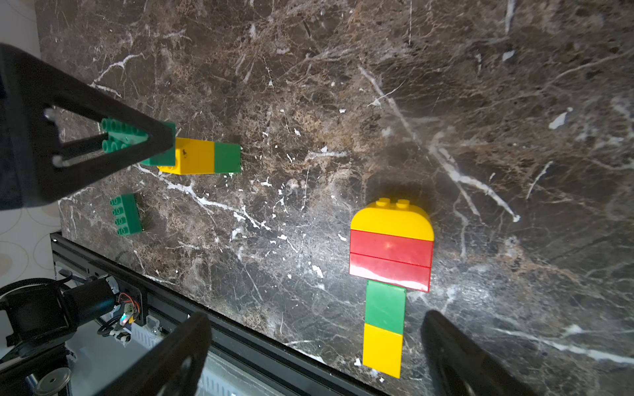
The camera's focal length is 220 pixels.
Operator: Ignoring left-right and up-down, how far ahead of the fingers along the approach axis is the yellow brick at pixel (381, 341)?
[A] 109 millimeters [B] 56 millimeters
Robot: [B]
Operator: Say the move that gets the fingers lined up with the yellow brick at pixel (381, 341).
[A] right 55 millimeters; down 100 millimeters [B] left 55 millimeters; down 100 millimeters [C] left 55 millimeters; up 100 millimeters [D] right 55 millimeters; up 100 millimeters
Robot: [A]
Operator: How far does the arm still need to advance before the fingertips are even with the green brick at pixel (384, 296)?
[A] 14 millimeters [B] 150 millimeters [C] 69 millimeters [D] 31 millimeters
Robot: [C]
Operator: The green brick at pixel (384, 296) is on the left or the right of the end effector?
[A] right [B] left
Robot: [A]
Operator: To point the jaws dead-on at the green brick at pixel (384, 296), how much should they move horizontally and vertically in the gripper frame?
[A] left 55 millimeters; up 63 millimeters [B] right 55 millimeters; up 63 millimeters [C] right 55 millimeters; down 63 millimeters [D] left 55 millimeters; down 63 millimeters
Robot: [C]
